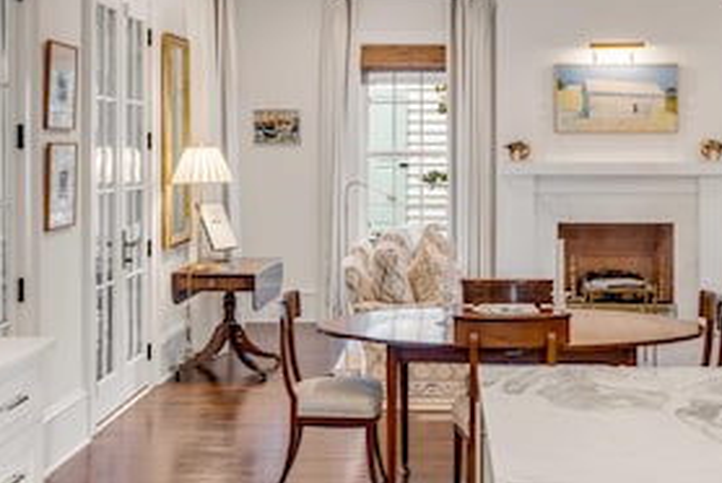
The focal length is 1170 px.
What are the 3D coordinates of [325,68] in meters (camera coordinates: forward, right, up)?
(9.12, -0.27, 1.35)

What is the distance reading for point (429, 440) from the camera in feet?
18.6

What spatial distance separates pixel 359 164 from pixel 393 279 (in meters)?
1.99

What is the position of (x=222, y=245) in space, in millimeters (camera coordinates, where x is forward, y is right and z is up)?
(7622, -888, -18)

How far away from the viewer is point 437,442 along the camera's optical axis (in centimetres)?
561

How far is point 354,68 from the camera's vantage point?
9.11 m

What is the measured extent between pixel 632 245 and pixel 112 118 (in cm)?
447

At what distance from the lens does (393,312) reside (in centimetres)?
514

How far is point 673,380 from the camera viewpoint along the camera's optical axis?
8.33 ft

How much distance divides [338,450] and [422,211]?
4.03 m

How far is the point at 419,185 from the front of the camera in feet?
30.3

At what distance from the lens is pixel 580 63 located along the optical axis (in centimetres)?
880

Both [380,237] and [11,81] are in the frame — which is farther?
[380,237]

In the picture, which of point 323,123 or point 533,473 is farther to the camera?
point 323,123

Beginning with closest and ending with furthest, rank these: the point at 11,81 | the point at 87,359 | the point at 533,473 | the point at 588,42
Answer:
the point at 533,473 → the point at 11,81 → the point at 87,359 → the point at 588,42

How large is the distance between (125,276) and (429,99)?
357 centimetres

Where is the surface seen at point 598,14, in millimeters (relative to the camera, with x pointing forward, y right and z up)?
(8758, 1817, 1735)

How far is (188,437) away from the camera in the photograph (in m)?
5.79

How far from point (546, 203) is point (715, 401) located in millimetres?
6591

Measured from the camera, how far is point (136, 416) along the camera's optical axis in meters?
6.25

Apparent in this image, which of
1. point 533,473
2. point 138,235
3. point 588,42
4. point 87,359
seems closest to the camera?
point 533,473

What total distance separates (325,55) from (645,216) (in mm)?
2769

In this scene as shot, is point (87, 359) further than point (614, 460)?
Yes
